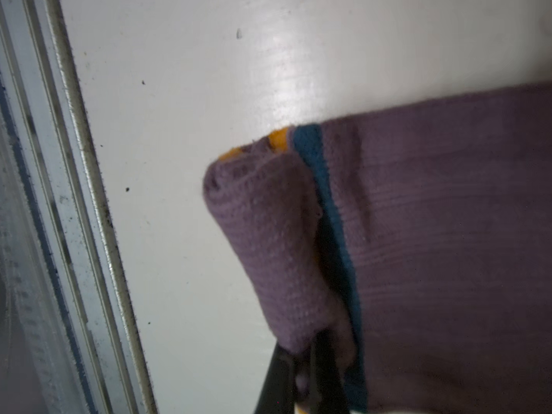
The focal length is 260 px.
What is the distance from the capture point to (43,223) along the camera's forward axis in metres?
0.182

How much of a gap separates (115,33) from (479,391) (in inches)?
7.66

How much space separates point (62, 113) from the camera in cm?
15.2

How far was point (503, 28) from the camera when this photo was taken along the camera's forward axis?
6.1 cm

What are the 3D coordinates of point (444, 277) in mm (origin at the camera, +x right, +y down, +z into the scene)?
(51, 20, 75)

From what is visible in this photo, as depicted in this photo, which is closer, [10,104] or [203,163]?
[203,163]

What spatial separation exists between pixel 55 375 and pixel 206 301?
7.01 inches

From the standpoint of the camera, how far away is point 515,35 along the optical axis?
60mm

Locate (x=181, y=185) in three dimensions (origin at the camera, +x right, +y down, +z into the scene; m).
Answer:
(-0.043, -0.010, 0.125)

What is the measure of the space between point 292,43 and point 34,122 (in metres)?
0.164

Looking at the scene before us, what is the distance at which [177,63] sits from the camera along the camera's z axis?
0.364 feet

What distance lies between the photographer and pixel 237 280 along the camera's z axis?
12.2 centimetres

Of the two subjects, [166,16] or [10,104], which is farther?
[10,104]

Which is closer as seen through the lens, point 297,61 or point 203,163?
point 297,61

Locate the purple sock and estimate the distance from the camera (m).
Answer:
(482, 252), 0.070 m

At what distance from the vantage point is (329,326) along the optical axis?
86 mm

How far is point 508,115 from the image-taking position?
0.060 m
